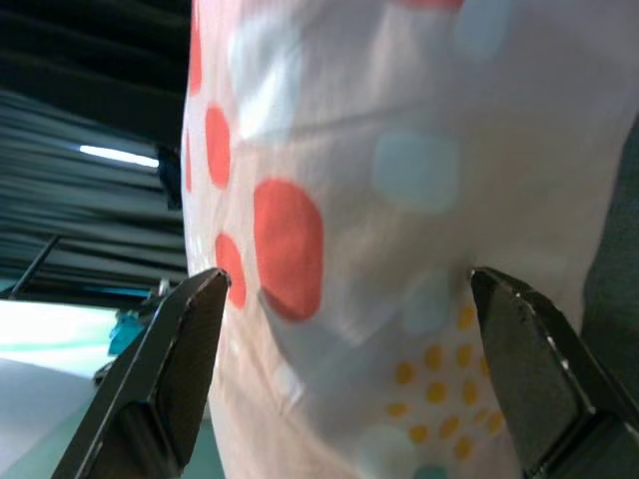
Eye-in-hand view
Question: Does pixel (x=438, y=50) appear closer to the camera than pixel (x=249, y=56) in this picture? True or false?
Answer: True

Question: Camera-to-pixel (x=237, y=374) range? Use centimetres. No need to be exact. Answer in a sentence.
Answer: The camera depth at pixel (x=237, y=374) is 14 cm.

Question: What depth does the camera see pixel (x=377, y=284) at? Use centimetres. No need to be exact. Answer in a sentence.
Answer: Judging by eye, pixel (x=377, y=284) is 10 cm from the camera.

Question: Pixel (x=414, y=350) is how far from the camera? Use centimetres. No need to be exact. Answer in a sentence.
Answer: The distance between the lens and pixel (x=414, y=350) is 11 cm.

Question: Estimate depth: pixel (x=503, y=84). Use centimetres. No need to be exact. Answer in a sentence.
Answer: In camera coordinates, pixel (x=503, y=84) has a depth of 8 cm.

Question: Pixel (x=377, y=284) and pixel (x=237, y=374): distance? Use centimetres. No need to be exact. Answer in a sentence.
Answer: The direct distance between pixel (x=377, y=284) and pixel (x=237, y=374) works out to 7 cm.

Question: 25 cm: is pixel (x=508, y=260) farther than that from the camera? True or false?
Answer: False

